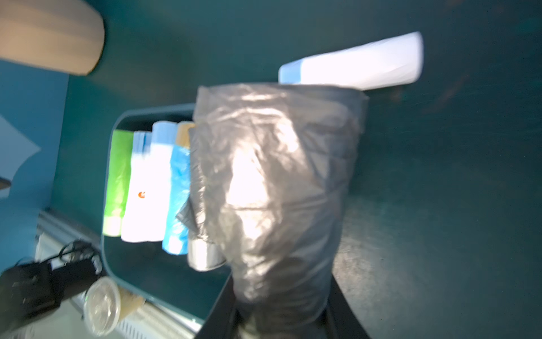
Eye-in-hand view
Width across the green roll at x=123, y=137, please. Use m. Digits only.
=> 0.034
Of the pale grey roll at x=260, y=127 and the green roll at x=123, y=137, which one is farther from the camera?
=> green roll
